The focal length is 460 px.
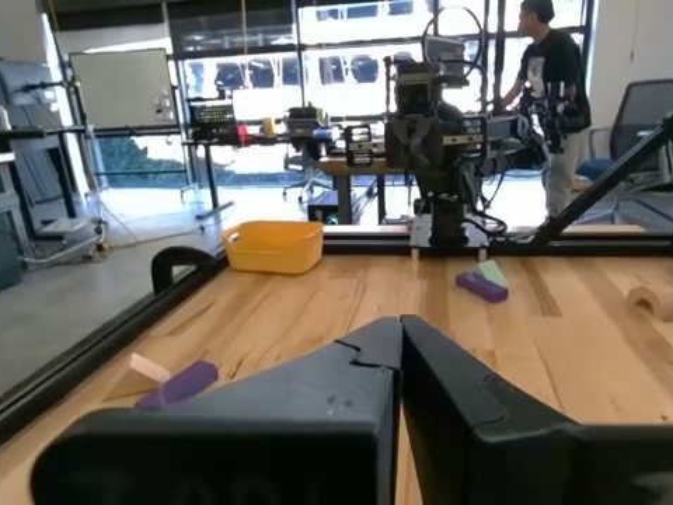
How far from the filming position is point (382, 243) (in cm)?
78.0

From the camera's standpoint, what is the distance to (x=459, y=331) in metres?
0.504

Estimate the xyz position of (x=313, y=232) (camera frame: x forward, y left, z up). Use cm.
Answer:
(76.2, 3.8, 3.4)

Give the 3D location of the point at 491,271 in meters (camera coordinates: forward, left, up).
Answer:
(0.648, -0.224, -0.027)

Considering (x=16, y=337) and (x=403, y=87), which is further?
(x=16, y=337)

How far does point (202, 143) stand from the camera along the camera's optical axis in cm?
444.5

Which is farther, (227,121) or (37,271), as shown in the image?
(227,121)

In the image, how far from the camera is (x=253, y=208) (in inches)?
178.21

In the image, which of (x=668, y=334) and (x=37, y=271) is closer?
(x=668, y=334)

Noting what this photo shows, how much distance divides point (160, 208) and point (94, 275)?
1572 mm

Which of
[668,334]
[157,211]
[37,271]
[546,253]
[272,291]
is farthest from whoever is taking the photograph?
[157,211]

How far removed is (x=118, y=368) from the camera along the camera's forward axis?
47.5 centimetres

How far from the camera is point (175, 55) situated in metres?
4.356

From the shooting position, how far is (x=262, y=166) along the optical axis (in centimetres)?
477.9

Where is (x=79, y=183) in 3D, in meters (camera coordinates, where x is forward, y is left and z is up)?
(4.415, 2.453, 0.663)

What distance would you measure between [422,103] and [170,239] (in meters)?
3.716

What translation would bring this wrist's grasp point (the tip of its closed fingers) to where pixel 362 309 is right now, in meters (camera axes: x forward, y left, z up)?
(0.467, -0.019, -0.052)

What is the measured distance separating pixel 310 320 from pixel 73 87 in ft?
14.519

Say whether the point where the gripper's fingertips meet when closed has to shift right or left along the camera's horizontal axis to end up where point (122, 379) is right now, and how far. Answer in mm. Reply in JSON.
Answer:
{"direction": "left", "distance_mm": 212}

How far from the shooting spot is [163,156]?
15.237 feet

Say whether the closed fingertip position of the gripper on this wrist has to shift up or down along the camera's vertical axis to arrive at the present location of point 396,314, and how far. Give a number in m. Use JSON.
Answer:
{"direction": "down", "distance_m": 0.056}

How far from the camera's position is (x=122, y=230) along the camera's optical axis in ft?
13.767

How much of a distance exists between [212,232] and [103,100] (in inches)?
65.07

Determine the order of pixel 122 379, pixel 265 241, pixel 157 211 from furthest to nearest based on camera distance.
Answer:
pixel 157 211
pixel 265 241
pixel 122 379

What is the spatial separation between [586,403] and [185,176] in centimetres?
477.4

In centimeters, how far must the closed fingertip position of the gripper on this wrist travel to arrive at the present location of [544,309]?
49.4

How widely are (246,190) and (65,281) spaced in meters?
2.064
